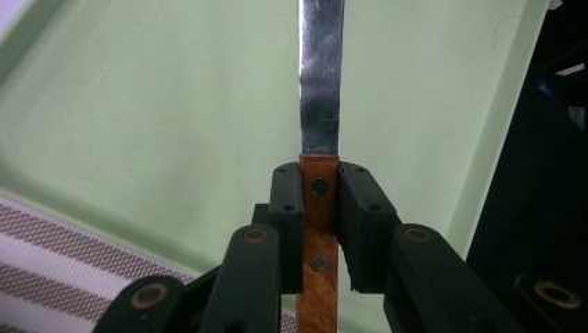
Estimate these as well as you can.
The camera is separated from the handle at pixel (319, 208) by 9.7 cm.
The camera's distance to the steel blade at pixel (321, 83) comes out to 9.1 cm.
The distance separating the steel blade at pixel (321, 83) and point (420, 257) is roughly 5.6 cm.
Along the camera's viewing axis, the tray at pixel (174, 104) is 16.1 cm out.
The distance from the camera to point (420, 257) is 6.0 cm.
From where the picture was taken, point (265, 164) is about 17.2 cm away.
Point (201, 45) is at a depth of 16.9 cm.
